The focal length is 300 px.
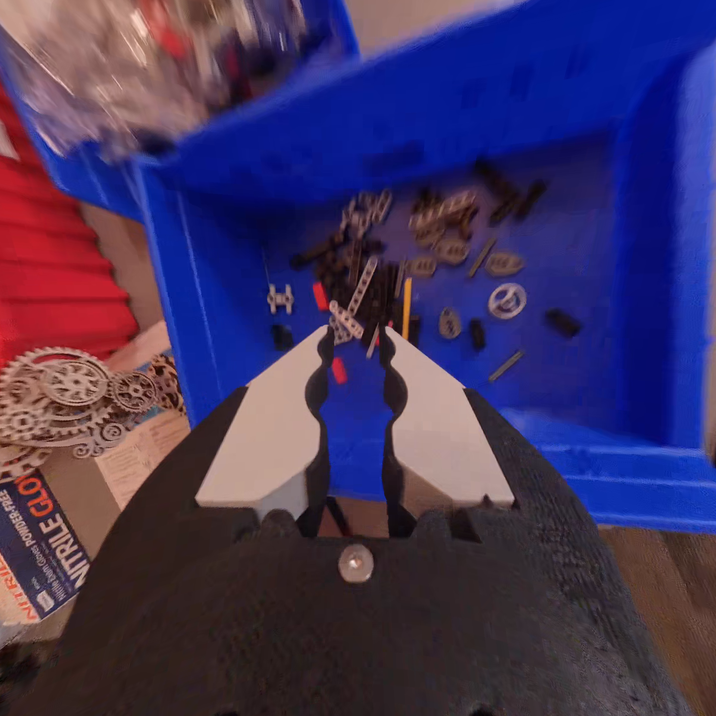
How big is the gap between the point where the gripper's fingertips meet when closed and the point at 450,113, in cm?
12.7

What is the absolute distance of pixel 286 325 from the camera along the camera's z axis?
28.0cm

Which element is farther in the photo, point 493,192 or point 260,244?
point 260,244

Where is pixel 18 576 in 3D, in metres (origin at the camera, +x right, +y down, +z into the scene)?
(-0.392, 0.252, 0.346)

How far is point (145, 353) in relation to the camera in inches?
11.52

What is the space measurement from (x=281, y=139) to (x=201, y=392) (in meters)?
0.165

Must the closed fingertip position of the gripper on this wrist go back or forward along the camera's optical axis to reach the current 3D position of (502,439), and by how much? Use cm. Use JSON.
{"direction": "back", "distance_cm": 7.5}

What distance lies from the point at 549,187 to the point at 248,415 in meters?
0.232

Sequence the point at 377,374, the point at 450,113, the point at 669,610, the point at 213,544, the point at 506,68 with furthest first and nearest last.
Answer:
the point at 669,610
the point at 377,374
the point at 450,113
the point at 506,68
the point at 213,544

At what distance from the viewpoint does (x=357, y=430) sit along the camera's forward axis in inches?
9.62

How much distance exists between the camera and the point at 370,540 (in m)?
0.054

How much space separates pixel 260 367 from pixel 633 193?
0.281m

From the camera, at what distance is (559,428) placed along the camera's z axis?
202 mm

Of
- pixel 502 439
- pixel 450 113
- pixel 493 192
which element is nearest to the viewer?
pixel 502 439

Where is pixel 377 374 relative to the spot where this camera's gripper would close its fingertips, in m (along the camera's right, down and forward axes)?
(0.017, 0.029, 0.108)

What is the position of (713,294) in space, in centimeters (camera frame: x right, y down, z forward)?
(21.5, -3.9, 18.2)

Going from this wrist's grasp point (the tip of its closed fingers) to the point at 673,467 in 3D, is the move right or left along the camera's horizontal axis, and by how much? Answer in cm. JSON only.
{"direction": "right", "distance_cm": 16.1}

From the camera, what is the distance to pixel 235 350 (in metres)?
0.240

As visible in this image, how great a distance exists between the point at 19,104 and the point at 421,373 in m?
0.313

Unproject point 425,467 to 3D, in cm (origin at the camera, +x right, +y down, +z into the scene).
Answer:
(1.6, 2.6, 7.1)

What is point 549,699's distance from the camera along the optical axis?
0.038m

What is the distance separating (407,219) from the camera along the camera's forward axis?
230 millimetres

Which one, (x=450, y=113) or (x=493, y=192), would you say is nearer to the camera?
(x=450, y=113)

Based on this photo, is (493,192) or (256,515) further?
(493,192)

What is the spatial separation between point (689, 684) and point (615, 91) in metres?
1.705

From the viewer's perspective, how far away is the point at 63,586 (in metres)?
0.372

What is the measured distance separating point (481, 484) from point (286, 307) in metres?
0.235
